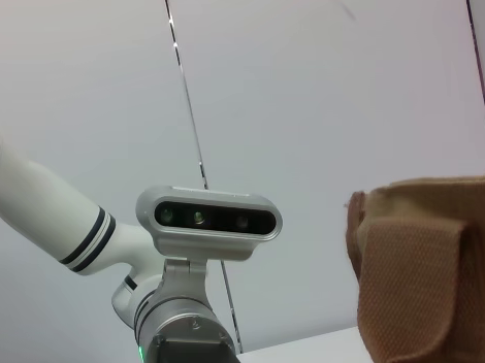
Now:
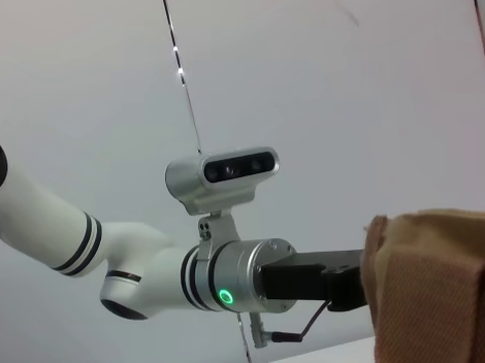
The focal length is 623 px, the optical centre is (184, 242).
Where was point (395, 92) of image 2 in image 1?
[388, 88]
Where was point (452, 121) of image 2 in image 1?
[442, 118]
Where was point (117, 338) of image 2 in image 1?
[108, 324]
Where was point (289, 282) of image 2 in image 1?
moved
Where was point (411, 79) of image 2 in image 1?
[403, 76]
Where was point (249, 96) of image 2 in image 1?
[245, 87]
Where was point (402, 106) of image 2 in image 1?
[394, 102]
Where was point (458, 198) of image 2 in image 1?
hidden
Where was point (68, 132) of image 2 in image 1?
[65, 118]
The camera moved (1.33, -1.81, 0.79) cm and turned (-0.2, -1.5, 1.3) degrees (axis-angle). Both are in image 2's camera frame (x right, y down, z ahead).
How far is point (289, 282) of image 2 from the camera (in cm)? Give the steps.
In image 1: it moved, so can't triangulate
Depth: about 48.6 cm
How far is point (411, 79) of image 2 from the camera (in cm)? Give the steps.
In image 1: (403, 76)
Lens distortion: small
Corrected for the turn = (403, 76) rotated by (0.2, 1.5, -1.3) degrees = (418, 67)
Disparity in y = 67 - 79 = -12 px
Pixels from centre = 67 - 242 = -175 px
Depth = (focal length * move down - pixels from centre * move ahead) / disparity = (623 * (-1.81) - (-175) * 0.79) / (-12) = (-1127.63 - (-138.25)) / (-12) = -989.38 / (-12) = 82.4 cm
